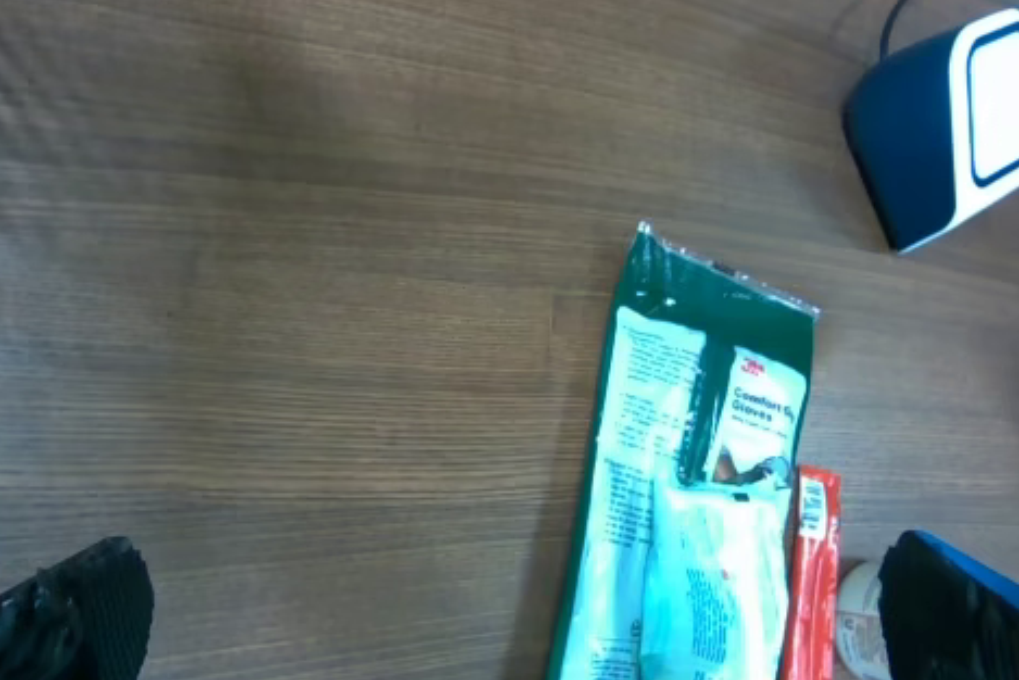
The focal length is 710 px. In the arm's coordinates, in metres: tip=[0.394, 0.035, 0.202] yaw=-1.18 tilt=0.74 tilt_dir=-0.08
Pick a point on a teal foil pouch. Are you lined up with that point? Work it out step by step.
Teal foil pouch: pixel (672, 615)
Where the gripper would land, going straight down: (313, 494)
Offset right in the picture ≈ 0.156 m
Offset up in the picture ≈ -0.052 m
Picture right, in the arm's axes = (cos(yaw), sin(yaw)) = (cos(-1.18), sin(-1.18)) = (0.381, -0.925)
Picture up, in the arm's axes = (-sin(yaw), cos(yaw)) = (0.925, 0.381)
Move = offset right × picture right + offset up × picture up = 0.156 × (0.381, -0.925) + (-0.052) × (0.925, 0.381) = (0.011, -0.164) m
Goal = tip + move = (0.394, 0.035) + (0.011, -0.164) = (0.405, -0.129) m
Distance to move = √(0.011² + (-0.164)²) = 0.164 m
Lined up (within 0.02 m)? 0.164 ≥ 0.02, so no
